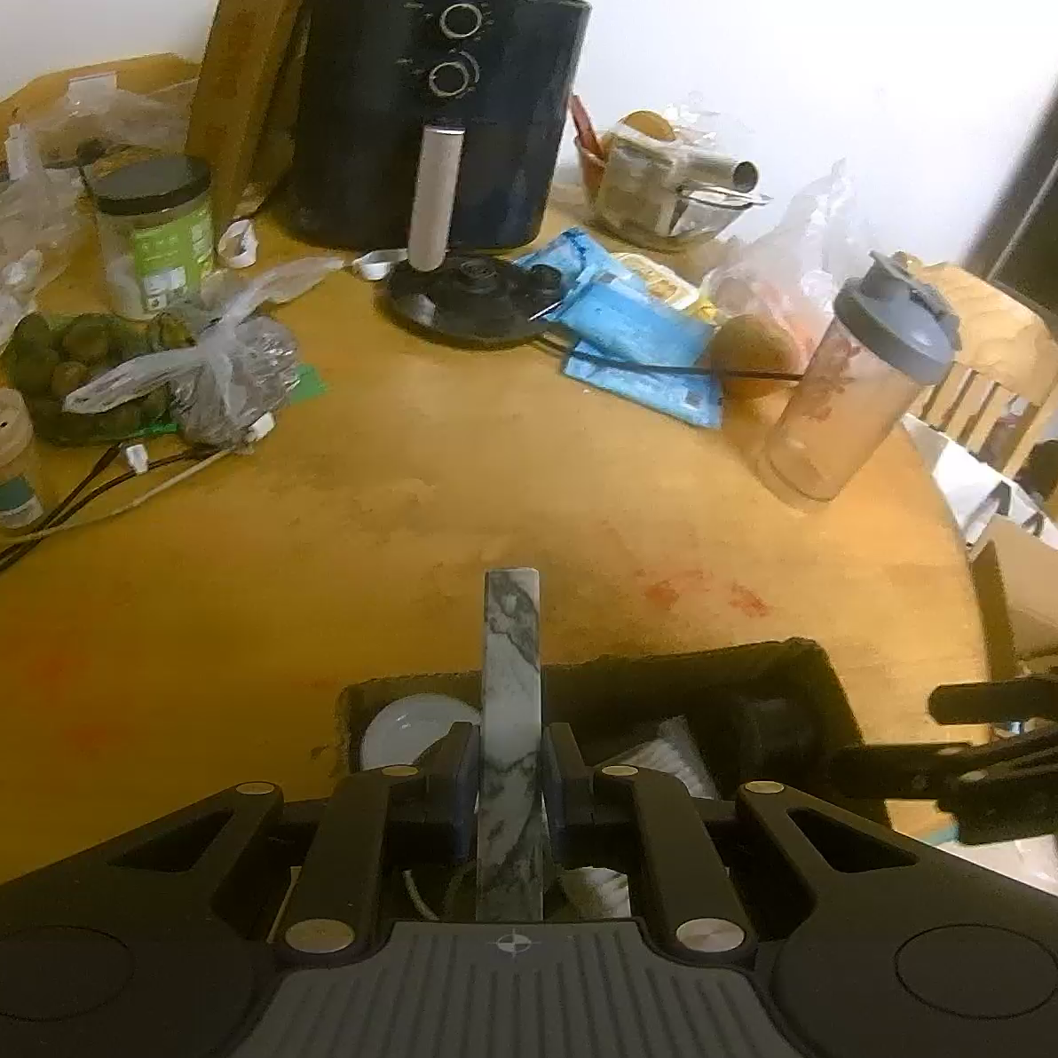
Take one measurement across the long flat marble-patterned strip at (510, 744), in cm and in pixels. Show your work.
Actual size ~ 1.1 cm
Endpoints: (481, 744), (538, 745)
Size in pixels = sqrt((538 - 481)**2 + (745 - 744)**2) = 57 px
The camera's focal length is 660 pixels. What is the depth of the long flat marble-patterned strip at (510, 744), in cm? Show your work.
Distance = focal length * actual size / size in pixels = 660 * 1.1 / 57 = 12.7 cm
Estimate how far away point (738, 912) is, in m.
0.064
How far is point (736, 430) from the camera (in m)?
0.413
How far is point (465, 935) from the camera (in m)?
0.062
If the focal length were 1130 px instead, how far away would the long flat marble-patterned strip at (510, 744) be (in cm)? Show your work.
Distance = focal length * actual size / size in pixels = 1130 * 1.1 / 57 = 21.8 cm
